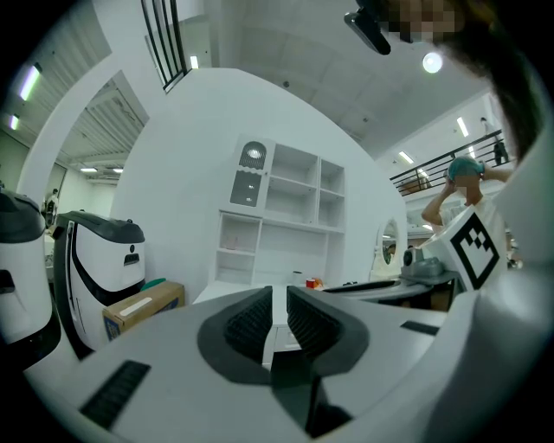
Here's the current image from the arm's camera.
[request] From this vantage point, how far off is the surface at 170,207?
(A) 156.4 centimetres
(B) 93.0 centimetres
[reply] (B) 93.0 centimetres
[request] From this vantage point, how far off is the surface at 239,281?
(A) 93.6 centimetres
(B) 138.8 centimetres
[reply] (A) 93.6 centimetres
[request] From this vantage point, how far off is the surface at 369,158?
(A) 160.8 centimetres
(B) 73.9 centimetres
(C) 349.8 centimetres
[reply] (A) 160.8 centimetres
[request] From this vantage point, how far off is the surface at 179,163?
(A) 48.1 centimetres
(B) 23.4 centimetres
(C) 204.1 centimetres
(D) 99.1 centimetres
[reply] (D) 99.1 centimetres
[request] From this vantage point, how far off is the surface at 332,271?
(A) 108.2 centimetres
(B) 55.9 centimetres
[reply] (A) 108.2 centimetres
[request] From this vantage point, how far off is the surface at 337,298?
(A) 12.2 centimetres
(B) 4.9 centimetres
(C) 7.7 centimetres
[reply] (C) 7.7 centimetres
